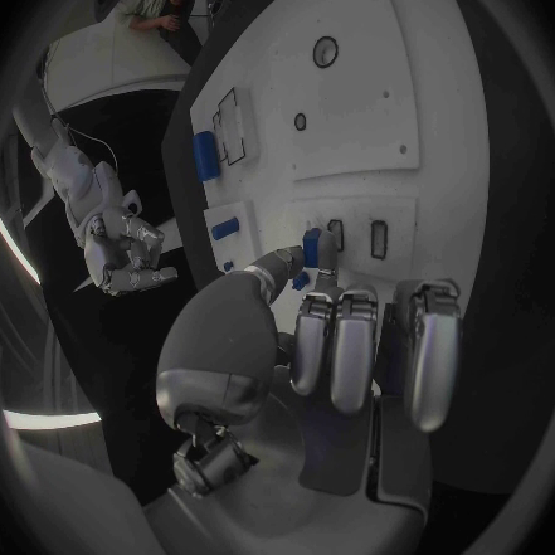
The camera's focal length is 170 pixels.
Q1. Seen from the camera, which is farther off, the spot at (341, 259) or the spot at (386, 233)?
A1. spot at (341, 259)

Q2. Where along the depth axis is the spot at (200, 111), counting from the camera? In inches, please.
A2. 8.3

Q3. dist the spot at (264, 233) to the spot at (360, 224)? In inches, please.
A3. 4.9

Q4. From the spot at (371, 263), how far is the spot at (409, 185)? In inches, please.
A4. 2.1

